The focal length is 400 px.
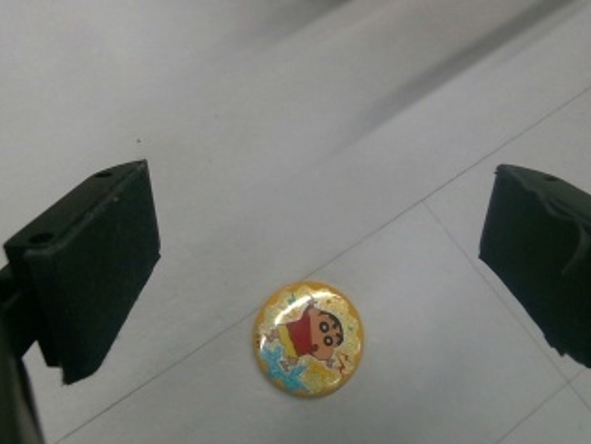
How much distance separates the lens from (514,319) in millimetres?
166

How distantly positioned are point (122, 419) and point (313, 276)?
0.305ft

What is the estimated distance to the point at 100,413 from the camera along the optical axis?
15.4cm

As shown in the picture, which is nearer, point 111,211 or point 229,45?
point 111,211

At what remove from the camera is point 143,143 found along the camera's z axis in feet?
0.62

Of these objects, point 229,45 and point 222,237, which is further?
point 229,45

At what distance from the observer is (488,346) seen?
163mm

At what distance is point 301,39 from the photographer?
0.21 m

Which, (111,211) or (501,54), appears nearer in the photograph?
(111,211)

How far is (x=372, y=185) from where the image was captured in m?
0.18

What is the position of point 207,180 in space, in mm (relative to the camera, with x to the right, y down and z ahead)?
(-40, -19, 184)

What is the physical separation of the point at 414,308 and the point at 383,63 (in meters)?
0.12

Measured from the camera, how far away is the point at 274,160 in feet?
0.61

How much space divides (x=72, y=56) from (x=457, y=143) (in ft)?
0.65

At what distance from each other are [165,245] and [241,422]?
0.259 feet

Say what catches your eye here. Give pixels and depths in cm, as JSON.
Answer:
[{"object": "round badge", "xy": [309, 339], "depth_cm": 15.7}]

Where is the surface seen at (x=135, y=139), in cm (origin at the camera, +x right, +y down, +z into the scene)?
(-7.6, -3.9, 18.9)

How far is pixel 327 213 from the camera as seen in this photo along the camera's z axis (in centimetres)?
18.0
